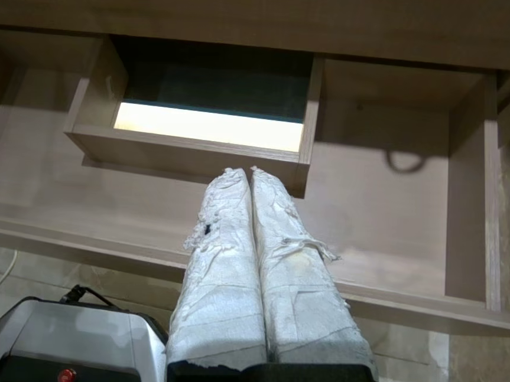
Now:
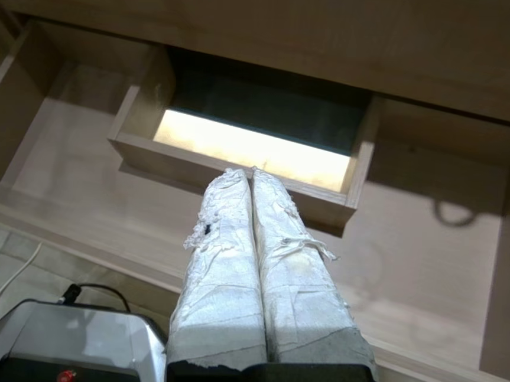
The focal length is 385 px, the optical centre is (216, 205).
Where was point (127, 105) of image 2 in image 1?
[79, 97]
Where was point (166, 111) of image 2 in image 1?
[122, 103]
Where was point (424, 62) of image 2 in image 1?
[349, 15]
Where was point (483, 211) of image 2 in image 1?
[431, 155]
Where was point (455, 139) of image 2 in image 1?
[396, 90]
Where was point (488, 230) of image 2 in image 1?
[437, 172]
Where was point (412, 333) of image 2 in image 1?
[380, 277]
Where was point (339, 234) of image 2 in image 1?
[301, 196]
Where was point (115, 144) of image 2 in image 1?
[76, 140]
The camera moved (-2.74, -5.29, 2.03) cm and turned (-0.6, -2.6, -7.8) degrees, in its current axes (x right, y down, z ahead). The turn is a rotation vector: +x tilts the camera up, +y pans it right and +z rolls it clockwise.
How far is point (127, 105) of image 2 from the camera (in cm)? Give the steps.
Match in image 1: (79, 97)
Lens distortion: small
Without the rotation = (79, 97) rotated by (0.6, 2.6, 7.8) degrees = (114, 78)
Disparity in y = 78 - 105 = -27 px
Pixels from centre = 78 - 205 = -127 px
Depth = (focal length · move down - pixels from centre · move ahead) / disparity = (385 · (-5.29) - (-127) · 2.03) / (-27) = (-2036.65 - (-257.81)) / (-27) = -1778.84 / (-27) = 65.9 cm
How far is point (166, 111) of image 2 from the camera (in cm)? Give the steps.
Match in image 1: (122, 103)
Lens distortion: small
Without the rotation = (122, 103) rotated by (0.6, 2.6, 7.8) degrees = (155, 89)
Disparity in y = 89 - 111 = -22 px
Pixels from centre = 89 - 205 = -116 px
Depth = (focal length · move down - pixels from centre · move ahead) / disparity = (385 · (-5.29) - (-116) · 2.03) / (-22) = (-2036.65 - (-235.48)) / (-22) = -1801.17 / (-22) = 81.9 cm
